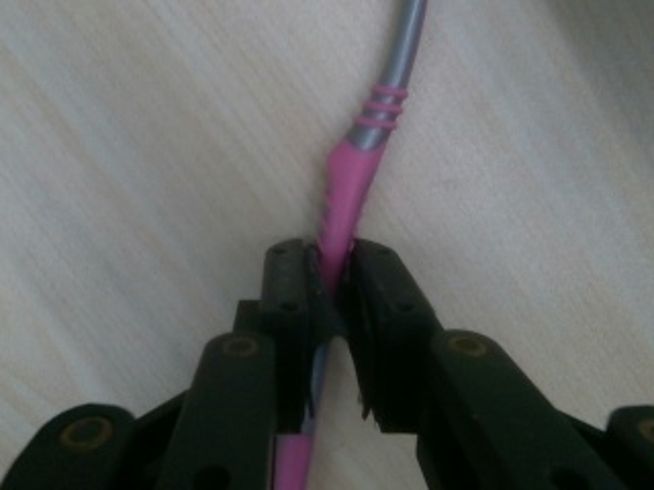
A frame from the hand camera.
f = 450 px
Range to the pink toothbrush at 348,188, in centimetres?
10.3 centimetres
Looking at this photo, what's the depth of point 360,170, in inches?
4.1 inches
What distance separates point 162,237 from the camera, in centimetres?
10.7 centimetres
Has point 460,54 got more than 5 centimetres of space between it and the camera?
Yes
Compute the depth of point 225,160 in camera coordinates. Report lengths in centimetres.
10.5 centimetres
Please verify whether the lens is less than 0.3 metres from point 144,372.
Yes
